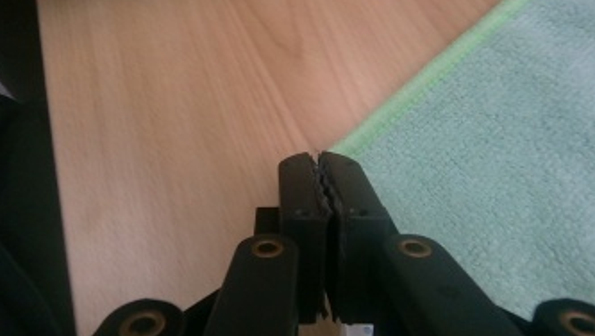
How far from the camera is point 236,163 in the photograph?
13.6 centimetres

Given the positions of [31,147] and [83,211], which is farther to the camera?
[31,147]

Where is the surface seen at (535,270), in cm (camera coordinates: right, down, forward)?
(6.9, 3.0, 11.6)

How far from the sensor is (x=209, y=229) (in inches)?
5.01

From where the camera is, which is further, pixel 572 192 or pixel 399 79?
pixel 399 79

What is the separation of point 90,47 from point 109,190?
0.226 feet

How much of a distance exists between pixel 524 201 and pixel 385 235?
0.237ft

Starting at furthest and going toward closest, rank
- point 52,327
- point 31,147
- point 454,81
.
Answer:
point 31,147, point 454,81, point 52,327

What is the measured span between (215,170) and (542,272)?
106 mm

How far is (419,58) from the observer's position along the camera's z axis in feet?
0.48

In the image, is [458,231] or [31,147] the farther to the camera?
[31,147]

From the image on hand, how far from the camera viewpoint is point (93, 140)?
0.470ft

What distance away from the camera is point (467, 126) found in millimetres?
136

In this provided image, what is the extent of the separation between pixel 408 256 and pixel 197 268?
76 millimetres

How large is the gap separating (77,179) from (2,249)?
1.39 inches

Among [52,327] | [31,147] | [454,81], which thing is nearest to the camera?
[52,327]

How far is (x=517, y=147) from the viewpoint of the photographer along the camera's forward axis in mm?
131

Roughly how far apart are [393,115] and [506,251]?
56 mm

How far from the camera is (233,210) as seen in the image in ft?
0.42

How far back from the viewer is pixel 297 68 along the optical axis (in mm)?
150

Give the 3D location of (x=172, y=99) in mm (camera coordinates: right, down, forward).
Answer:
(-48, -27, 148)

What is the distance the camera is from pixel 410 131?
136 mm

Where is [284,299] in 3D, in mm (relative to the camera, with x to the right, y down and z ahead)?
(-2, 20, 59)
